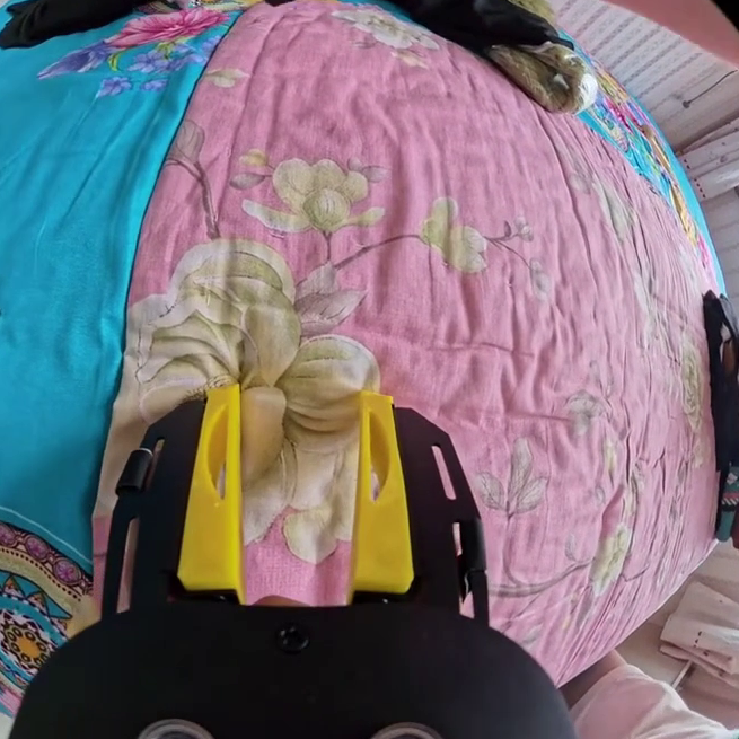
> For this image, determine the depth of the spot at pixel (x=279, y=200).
approx. 17.3 centimeters
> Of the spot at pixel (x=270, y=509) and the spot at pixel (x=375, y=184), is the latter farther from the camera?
yes
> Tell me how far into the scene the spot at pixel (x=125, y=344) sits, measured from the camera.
approx. 14.0 centimeters
